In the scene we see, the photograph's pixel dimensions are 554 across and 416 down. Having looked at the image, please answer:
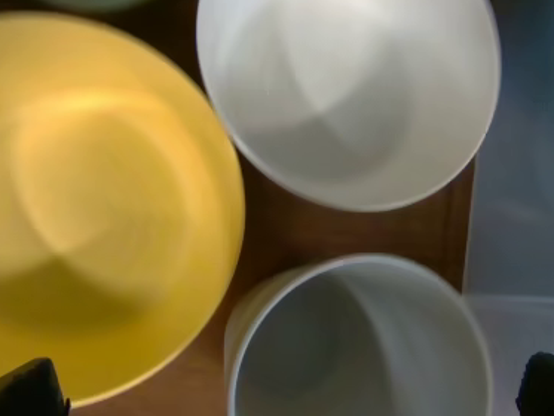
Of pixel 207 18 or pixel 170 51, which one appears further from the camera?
pixel 170 51

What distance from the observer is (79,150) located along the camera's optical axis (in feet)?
0.630

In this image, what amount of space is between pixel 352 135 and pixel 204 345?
11.3cm

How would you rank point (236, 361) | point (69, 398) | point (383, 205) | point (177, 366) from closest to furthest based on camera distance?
1. point (236, 361)
2. point (69, 398)
3. point (383, 205)
4. point (177, 366)

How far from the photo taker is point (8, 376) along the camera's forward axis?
0.275ft

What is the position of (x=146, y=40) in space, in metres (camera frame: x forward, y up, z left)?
(0.205, 0.070, 0.055)

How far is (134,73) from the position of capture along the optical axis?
0.556 feet

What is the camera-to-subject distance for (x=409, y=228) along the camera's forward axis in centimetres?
22.6

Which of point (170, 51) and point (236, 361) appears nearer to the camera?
point (236, 361)

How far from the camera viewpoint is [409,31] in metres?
0.224

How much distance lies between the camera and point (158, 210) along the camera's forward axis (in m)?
0.198

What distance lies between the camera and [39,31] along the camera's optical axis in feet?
0.508

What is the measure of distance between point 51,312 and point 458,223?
0.183 meters

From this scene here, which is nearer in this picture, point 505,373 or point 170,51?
point 170,51

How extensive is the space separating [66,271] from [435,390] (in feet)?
0.471

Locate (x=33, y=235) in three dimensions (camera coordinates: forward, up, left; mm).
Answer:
(187, -10, 93)

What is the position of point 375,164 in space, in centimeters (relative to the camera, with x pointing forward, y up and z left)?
(22.3, 2.0, -4.6)

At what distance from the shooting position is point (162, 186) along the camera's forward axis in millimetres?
199

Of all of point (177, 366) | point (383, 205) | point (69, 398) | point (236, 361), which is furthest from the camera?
point (177, 366)

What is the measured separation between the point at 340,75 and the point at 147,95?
0.091 m

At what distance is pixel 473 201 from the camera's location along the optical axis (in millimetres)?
231

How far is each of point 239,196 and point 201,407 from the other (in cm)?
9.7

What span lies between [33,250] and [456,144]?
172mm
